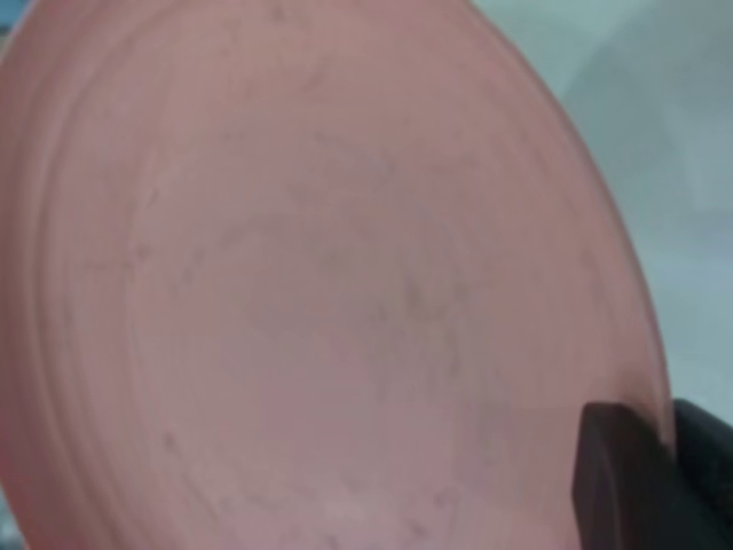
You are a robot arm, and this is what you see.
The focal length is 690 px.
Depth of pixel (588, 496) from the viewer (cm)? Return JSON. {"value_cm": 10.9}
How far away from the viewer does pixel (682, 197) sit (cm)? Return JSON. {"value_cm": 25.1}
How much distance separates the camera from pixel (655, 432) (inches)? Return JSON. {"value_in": 4.8}
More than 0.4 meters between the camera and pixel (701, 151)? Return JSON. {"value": false}
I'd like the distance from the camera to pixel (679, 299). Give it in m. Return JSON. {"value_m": 0.255}
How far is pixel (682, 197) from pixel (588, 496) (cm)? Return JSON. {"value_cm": 17.5}
